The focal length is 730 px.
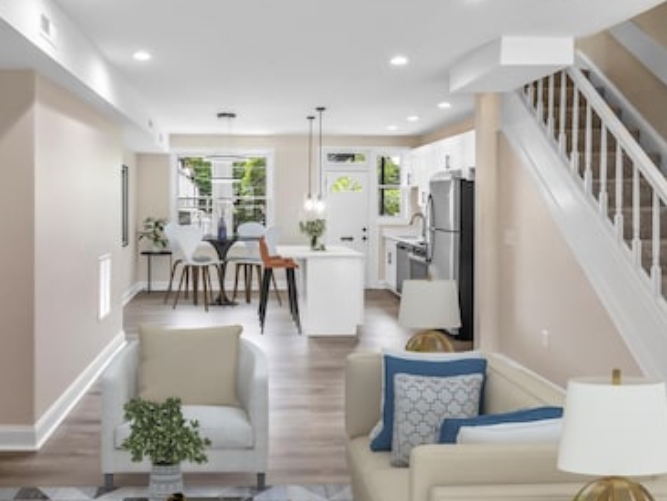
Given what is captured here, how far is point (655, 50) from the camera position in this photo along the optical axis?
591 centimetres

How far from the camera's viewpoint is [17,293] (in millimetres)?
4345

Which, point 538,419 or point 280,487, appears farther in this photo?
point 280,487

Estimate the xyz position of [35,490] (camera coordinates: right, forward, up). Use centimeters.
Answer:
(-155, 371, -125)

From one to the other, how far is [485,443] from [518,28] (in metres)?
3.36

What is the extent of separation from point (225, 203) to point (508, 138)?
6.18m

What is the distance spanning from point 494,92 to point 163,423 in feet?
15.4

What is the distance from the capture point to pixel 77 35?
178 inches

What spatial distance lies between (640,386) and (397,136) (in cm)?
1026

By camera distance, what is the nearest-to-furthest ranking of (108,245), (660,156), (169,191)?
(660,156), (108,245), (169,191)

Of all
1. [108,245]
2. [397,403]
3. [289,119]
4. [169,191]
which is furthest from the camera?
[169,191]

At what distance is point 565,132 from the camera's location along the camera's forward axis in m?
6.01

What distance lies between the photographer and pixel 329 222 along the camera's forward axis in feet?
39.7

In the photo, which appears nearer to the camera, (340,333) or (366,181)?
(340,333)

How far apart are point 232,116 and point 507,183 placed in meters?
3.91

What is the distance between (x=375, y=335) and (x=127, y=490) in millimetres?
4687

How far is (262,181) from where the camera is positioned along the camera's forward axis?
38.5ft

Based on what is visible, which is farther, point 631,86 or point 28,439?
point 631,86

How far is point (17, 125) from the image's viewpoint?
429 cm

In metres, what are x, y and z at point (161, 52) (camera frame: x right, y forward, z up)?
(-1.27, 5.28, 1.46)

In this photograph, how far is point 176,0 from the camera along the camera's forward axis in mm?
3982

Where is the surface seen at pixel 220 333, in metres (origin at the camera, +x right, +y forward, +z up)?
(-0.63, 4.06, -0.46)

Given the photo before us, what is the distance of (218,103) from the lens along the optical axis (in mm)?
8012
